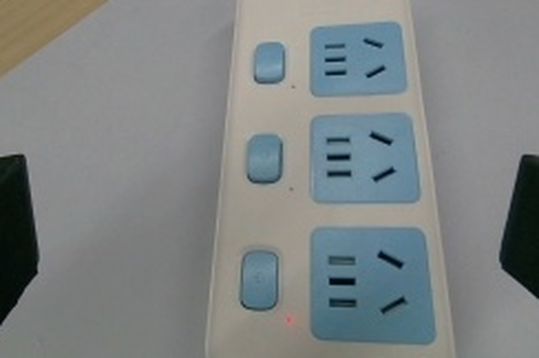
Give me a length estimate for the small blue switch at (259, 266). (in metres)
0.018 metres
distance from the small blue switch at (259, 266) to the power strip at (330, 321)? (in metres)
0.027 metres
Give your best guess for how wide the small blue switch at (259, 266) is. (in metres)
0.011 metres
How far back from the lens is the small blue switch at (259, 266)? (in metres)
0.152 metres
